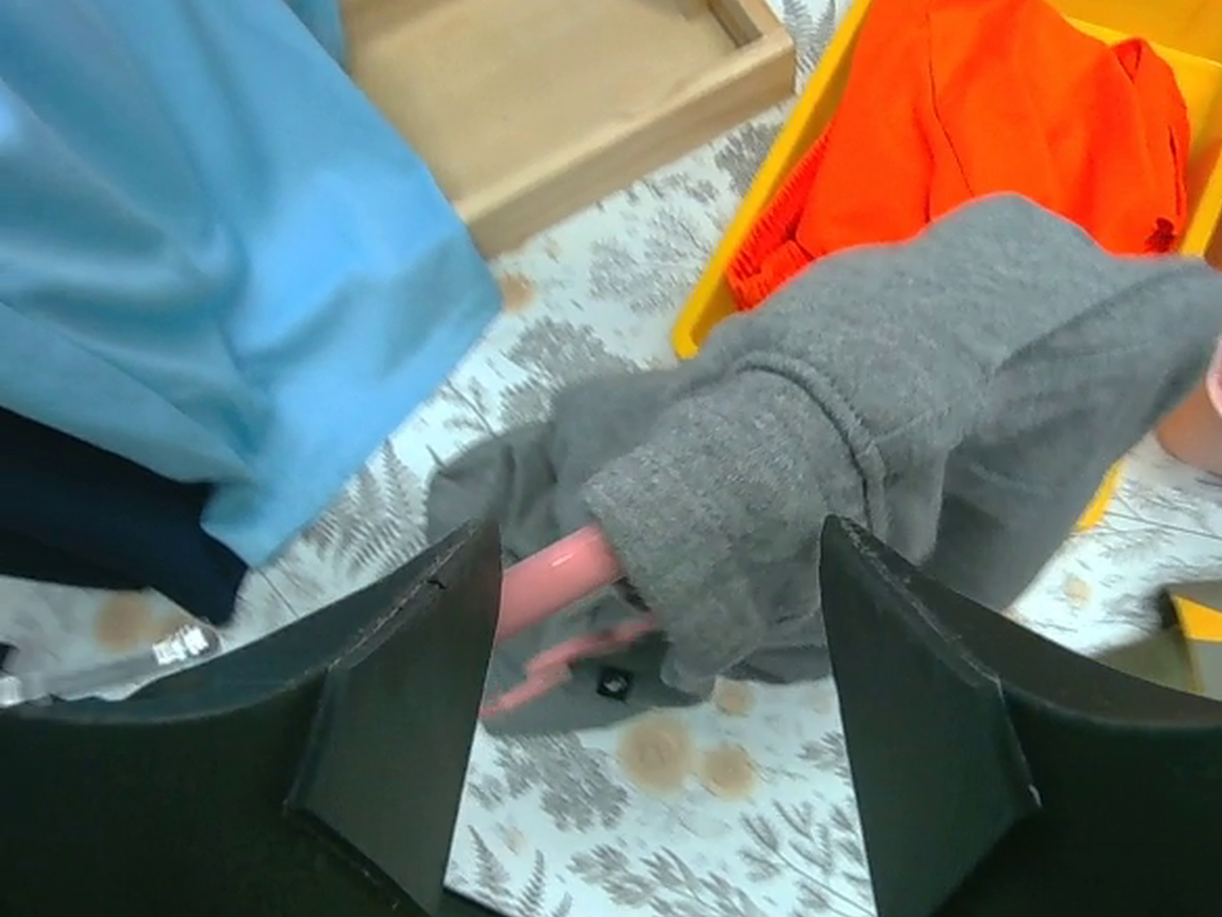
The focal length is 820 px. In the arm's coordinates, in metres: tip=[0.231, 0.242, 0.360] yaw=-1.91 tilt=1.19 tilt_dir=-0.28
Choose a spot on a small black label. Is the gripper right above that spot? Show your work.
Small black label: pixel (615, 684)
Spot straight below the gripper: (751, 647)
Error right in the picture ≈ -0.071 m
Error up in the picture ≈ -0.021 m
Picture right, in the arm's axes = (cos(yaw), sin(yaw)) = (cos(-1.91), sin(-1.91)) = (-0.333, -0.943)
Picture up, in the arm's axes = (-sin(yaw), cos(yaw)) = (0.943, -0.333)
Move = error right × picture right + error up × picture up = -0.071 × (-0.333, -0.943) + (-0.021) × (0.943, -0.333) = (0.004, 0.074) m
Target = tip + move = (0.231, 0.242) + (0.004, 0.074) = (0.235, 0.316) m
Distance to move = √(0.004² + 0.074²) = 0.074 m
Lined up (within 0.02 m)? 0.074 ≥ 0.02, so no
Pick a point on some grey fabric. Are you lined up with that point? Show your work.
Grey fabric: pixel (941, 391)
Spot straight below the gripper: (751, 647)
Error right in the picture ≈ 0.066 m
Error up in the picture ≈ 0.052 m
Picture right, in the arm's axes = (cos(yaw), sin(yaw)) = (cos(-1.91), sin(-1.91)) = (-0.333, -0.943)
Picture up, in the arm's axes = (-sin(yaw), cos(yaw)) = (0.943, -0.333)
Move = error right × picture right + error up × picture up = 0.066 × (-0.333, -0.943) + 0.052 × (0.943, -0.333) = (0.027, -0.080) m
Target = tip + move = (0.231, 0.242) + (0.027, -0.080) = (0.258, 0.162) m
Distance to move = √(0.027² + (-0.080)²) = 0.084 m
Lined up (within 0.02 m)? 0.084 ≥ 0.02, so no
